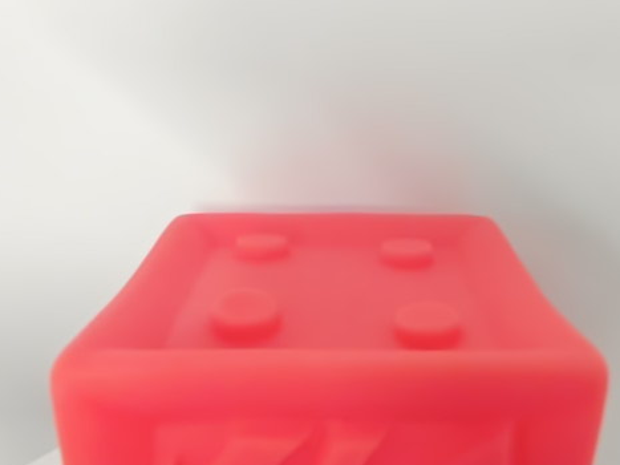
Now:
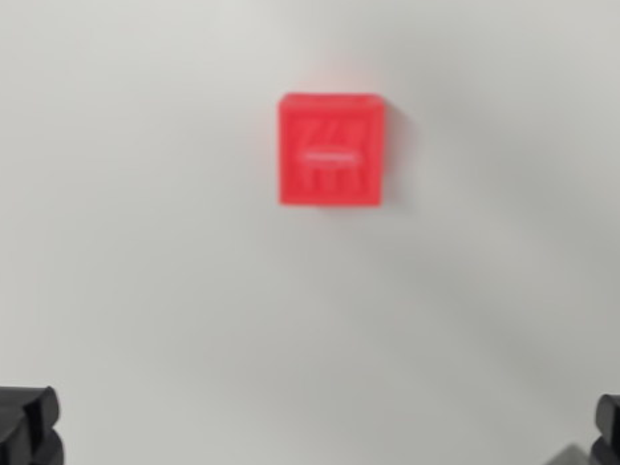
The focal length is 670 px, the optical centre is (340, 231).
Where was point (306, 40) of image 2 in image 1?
[249, 34]
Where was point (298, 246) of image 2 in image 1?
out of view
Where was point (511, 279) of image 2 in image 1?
out of view
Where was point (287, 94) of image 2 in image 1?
[186, 215]
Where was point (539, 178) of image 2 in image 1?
out of view
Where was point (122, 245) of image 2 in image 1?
out of view
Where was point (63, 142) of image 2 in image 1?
out of view
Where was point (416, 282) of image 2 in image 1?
out of view
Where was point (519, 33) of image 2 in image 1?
out of view
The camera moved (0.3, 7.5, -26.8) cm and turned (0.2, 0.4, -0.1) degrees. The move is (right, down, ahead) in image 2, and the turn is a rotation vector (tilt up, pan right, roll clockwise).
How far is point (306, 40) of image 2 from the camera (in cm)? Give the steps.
In image 1: (249, 34)
Lens distortion: small
With the camera's turn undone = (249, 34) rotated by (-0.2, -0.4, 0.1) degrees = (245, 36)
Parallax in x = 245 - 306 = -61 px
Pixels from centre = 245 - 340 = -95 px
Depth = (focal length × move right - pixels from centre × move ahead) / parallax = (670 × 0.3 - (-95) × (-26.8)) / (-61) = (201 - 2546) / (-61) = -2345 / (-61) = 38.4 cm
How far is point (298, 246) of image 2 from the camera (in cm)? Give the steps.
In image 1: out of view, so can't triangulate
Depth by eye ≈ 41.9 cm
